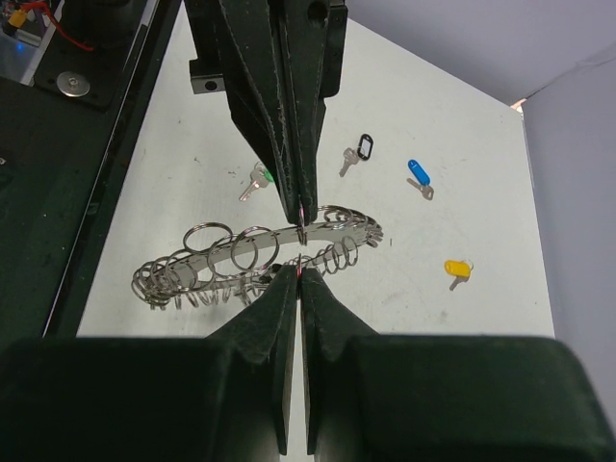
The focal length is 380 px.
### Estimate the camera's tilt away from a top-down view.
33°

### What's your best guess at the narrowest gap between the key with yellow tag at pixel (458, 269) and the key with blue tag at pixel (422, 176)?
0.10 m

